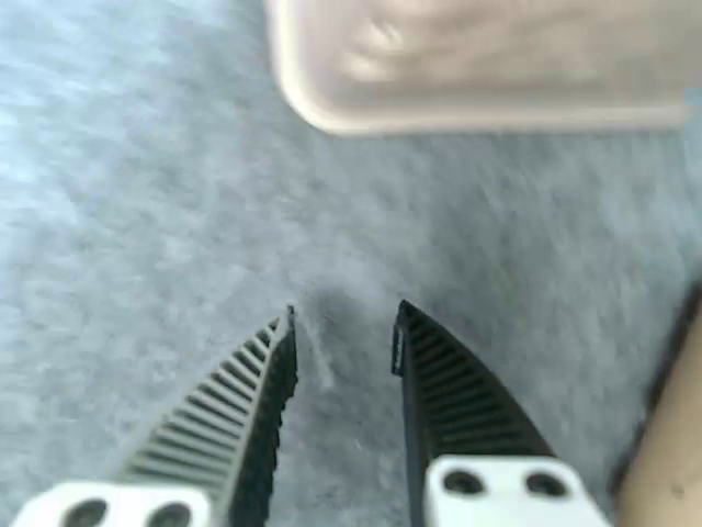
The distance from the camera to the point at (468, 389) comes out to 0.100 m.
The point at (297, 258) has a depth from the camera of 0.149 m.
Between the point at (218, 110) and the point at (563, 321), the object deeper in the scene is the point at (563, 321).
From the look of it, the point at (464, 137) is 0.157 m from the camera.
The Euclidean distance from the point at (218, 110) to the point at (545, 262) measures 0.114 m.
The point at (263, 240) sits 0.147 m from the camera.
